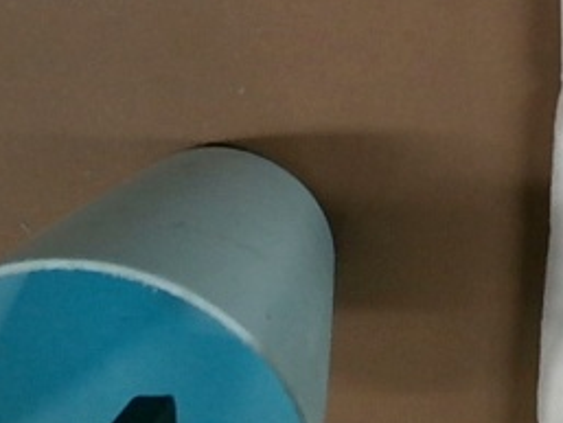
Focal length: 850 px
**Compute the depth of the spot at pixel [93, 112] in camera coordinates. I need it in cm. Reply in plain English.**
The z-distance from the camera to the spot at pixel [93, 112] is 22.5 cm.

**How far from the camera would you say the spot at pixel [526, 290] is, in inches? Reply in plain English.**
The spot at pixel [526, 290] lies at roughly 8.6 in from the camera.

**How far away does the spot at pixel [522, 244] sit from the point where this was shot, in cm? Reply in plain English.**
Looking through the camera, the spot at pixel [522, 244] is about 21.4 cm away.

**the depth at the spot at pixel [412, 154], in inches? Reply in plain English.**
The spot at pixel [412, 154] lies at roughly 8.3 in from the camera.

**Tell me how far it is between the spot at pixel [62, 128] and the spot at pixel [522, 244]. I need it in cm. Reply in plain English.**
The spot at pixel [522, 244] lies at a distance from the spot at pixel [62, 128] of about 12.1 cm.

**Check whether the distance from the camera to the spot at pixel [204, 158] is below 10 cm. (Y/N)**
N

